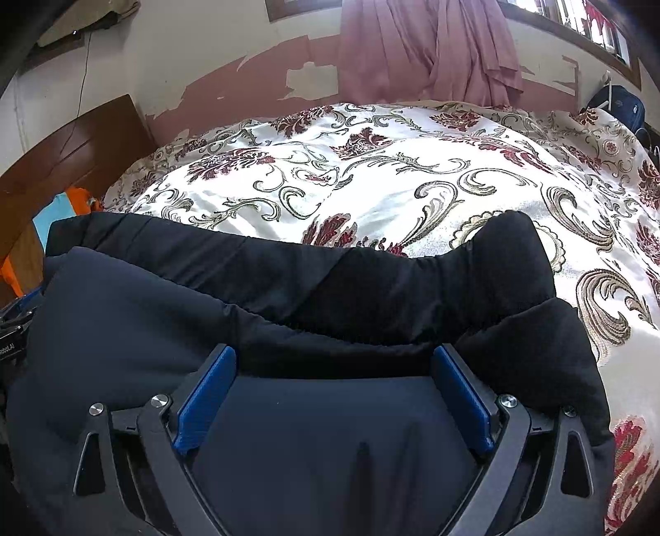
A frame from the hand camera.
Q: Which one's further back, the surface at (453, 319) or the surface at (233, 135)?
A: the surface at (233, 135)
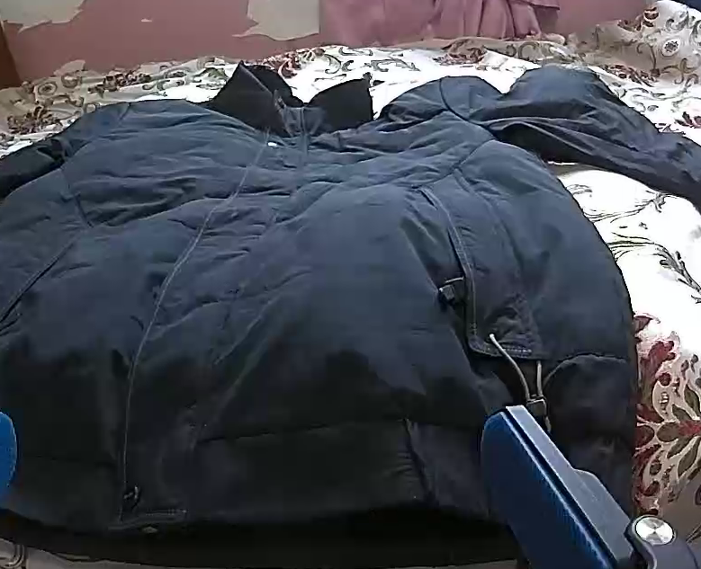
Q: Which one's further back, the surface at (184, 447) or the surface at (635, 39)?
A: the surface at (635, 39)
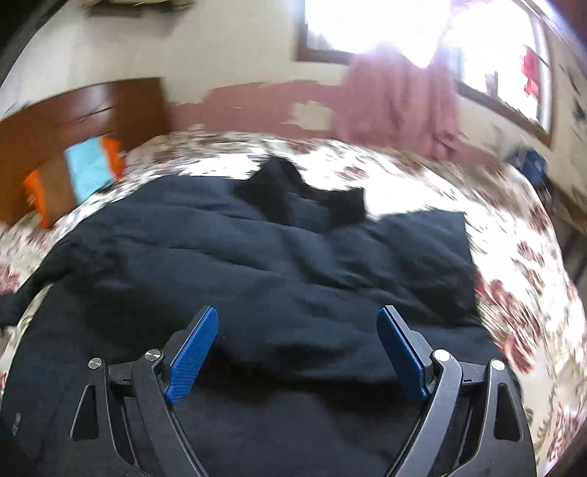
Q: Which one's further back, the surface at (160, 139) or the surface at (388, 382)?
A: the surface at (160, 139)
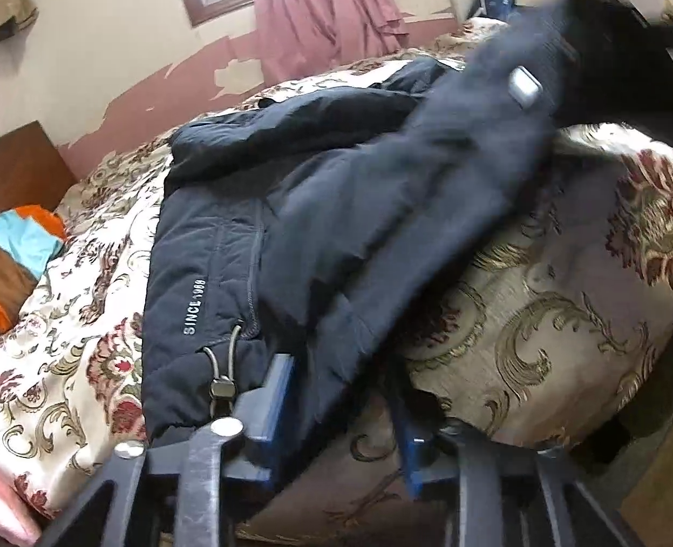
Q: Which one's further back, the surface at (278, 175) or the surface at (164, 423)?
A: the surface at (278, 175)
